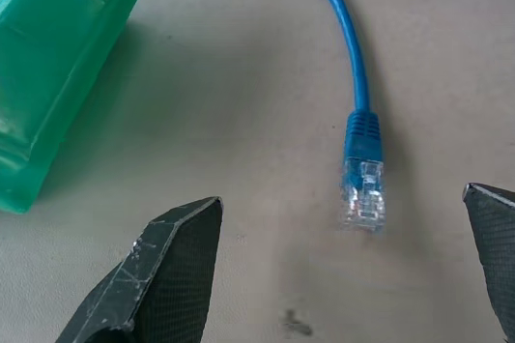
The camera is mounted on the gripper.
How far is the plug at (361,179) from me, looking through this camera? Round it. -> 12 centimetres
